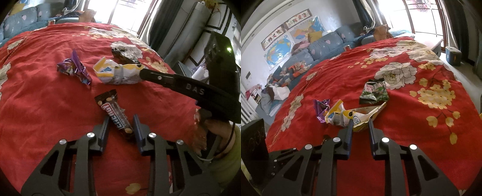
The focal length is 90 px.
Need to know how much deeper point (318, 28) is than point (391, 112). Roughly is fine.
Around 1.77 meters.
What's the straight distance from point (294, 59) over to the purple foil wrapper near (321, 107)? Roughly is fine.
Around 2.44 meters.
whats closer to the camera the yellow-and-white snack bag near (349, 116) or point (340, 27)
The yellow-and-white snack bag near (349, 116).
